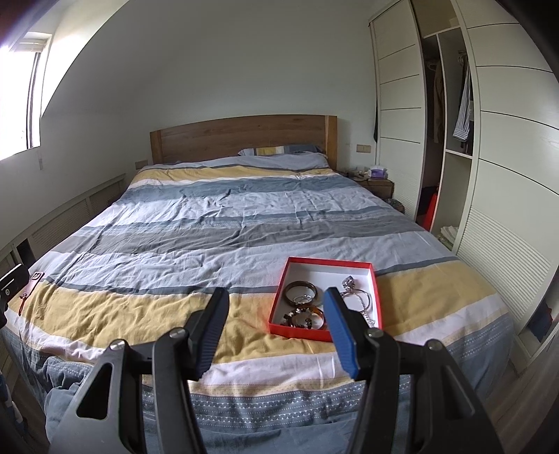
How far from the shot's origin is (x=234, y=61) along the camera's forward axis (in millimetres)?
1567

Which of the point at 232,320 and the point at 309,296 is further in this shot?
the point at 309,296

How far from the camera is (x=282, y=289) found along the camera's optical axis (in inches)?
17.99

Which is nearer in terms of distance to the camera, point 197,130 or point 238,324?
point 238,324

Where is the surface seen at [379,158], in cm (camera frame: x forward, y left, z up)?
(201.5, -110.8, 83.0)

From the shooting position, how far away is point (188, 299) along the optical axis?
1.432ft

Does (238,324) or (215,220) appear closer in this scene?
(238,324)

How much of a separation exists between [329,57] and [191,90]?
1434 millimetres

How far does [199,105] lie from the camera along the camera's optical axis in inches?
68.12

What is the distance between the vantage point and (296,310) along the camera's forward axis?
40.3 centimetres

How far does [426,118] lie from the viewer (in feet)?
3.76

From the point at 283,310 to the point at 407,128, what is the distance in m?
1.85

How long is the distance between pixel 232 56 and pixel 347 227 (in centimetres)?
203.9

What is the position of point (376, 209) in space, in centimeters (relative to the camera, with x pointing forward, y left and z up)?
(88.8, -44.7, 11.4)

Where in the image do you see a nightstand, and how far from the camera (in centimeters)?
(377, 185), 180.7 centimeters

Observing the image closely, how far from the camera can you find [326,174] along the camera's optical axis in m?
1.56

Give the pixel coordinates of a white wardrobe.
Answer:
(503, 140)

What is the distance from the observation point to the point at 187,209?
0.97m

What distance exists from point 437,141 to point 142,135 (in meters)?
2.74
